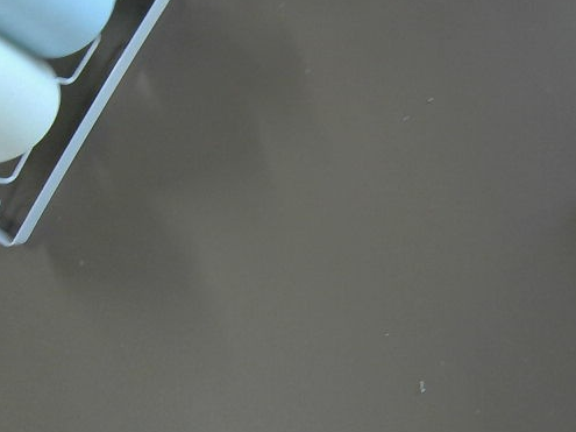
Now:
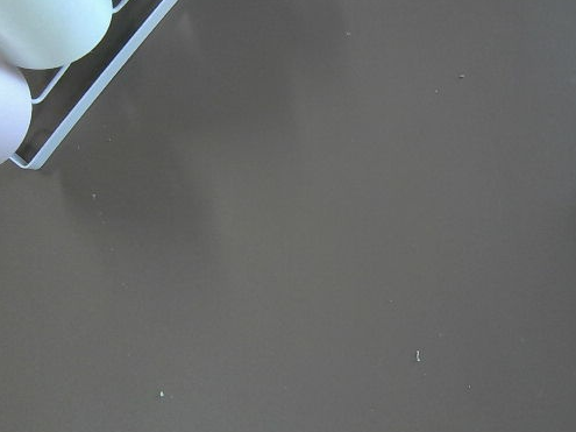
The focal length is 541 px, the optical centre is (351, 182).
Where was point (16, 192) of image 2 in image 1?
[7, 270]
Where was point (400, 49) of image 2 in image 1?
[364, 78]
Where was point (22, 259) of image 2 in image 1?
[22, 334]
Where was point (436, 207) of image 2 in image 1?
[420, 237]
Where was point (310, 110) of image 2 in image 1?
[279, 153]
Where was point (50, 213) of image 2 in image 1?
[41, 287]
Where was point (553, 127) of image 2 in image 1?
[532, 139]
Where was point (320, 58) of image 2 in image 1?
[283, 99]
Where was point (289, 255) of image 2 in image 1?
[277, 302]
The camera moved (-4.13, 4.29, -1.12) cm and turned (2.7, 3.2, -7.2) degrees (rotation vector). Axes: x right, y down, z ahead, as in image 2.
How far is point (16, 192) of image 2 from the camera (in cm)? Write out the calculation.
Match in image 1: (7, 270)
Lens distortion: small
With the camera's turn undone = (7, 270) rotated by (-2.7, -3.2, 7.2) degrees = (-50, 252)
Disparity in x = -50 − 16 = -66 px
Pixels from centre = -50 − 351 = -401 px
Depth = (focal length × move right − pixels from centre × move ahead) ÷ disparity = (541 × (-4.13) − (-401) × (-1.12)) ÷ (-66) = (-2234.33 − 449.12) ÷ (-66) = -2683.45 ÷ (-66) = 40.7 cm
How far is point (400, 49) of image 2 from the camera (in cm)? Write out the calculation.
Match in image 1: (364, 78)
Lens distortion: small
With the camera's turn undone = (364, 78) rotated by (-2.7, -3.2, 7.2) degrees = (345, 105)
Disparity in y = 105 − 49 = 56 px
Pixels from centre = 105 − 182 = -77 px
Depth = (focal length × move down − pixels from centre × move ahead) ÷ disparity = (541 × 4.29 − (-77) × (-1.12)) ÷ 56 = (2320.89 − 86.24) ÷ 56 = 2234.65 ÷ 56 = 39.9 cm
